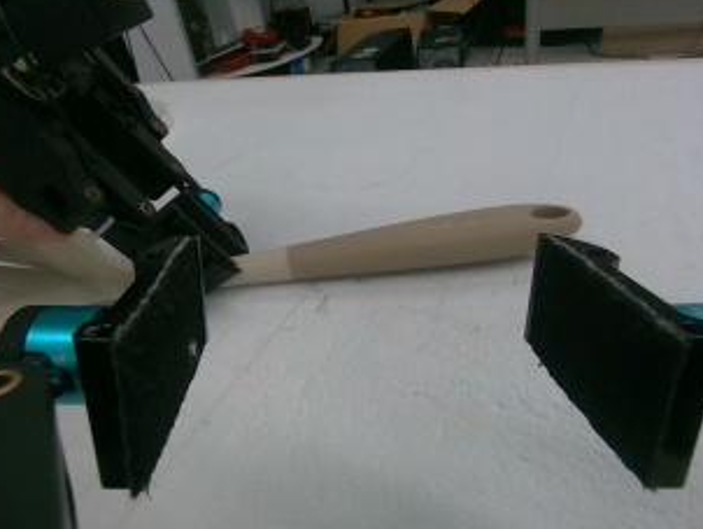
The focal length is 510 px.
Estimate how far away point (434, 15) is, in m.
2.38
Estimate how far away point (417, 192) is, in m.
0.27
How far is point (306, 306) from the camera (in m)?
0.21
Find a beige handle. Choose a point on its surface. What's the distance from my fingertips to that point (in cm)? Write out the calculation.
Where the fingertips would meet: pixel (353, 278), depth ≈ 11.2 cm
Beige handle: pixel (473, 236), depth ≈ 19.8 cm
Ahead = object depth - fingertip depth = 19.8 - 11.2 = 8.6 cm
Right of the fingertips ≈ 5.4 cm
Down from the fingertips ≈ -1.1 cm
Straight-line distance = √(ahead² + right² + down²) = √(8.6² + 5.4² + (-1.1)²) = 10.2 cm
